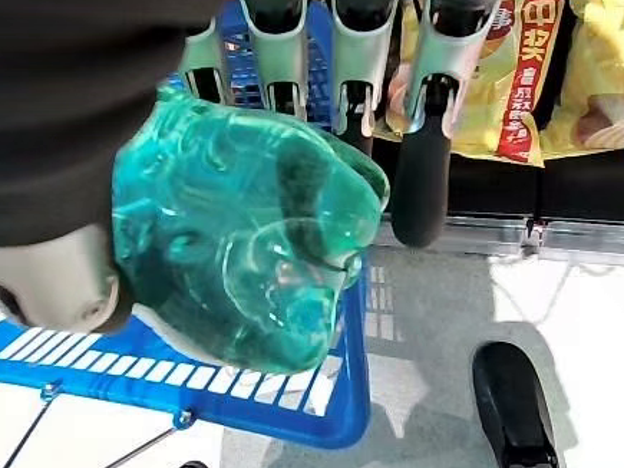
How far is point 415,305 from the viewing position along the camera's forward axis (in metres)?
0.64

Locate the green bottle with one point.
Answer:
[238,231]

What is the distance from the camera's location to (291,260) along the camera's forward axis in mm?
99

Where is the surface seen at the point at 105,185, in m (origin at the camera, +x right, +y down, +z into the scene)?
(-0.031, -0.007, 0.067)

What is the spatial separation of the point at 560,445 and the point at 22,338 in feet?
2.08

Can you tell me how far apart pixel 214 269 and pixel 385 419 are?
0.60 m

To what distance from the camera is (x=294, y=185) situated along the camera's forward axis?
99 mm

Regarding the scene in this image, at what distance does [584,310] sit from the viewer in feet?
2.00

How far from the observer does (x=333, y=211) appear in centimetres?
9.9

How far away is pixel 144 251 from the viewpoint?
10.0cm

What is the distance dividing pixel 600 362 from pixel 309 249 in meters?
0.64

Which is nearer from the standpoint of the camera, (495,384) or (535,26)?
(535,26)

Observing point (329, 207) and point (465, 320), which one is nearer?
point (329, 207)

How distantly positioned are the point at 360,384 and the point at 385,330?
0.35 metres

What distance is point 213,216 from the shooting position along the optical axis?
10.0cm

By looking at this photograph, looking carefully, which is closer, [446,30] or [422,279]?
[446,30]

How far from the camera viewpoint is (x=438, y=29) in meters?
0.12

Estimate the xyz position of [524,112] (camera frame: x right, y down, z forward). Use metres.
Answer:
(0.204, -0.117, 0.453)

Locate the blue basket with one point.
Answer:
[277, 388]
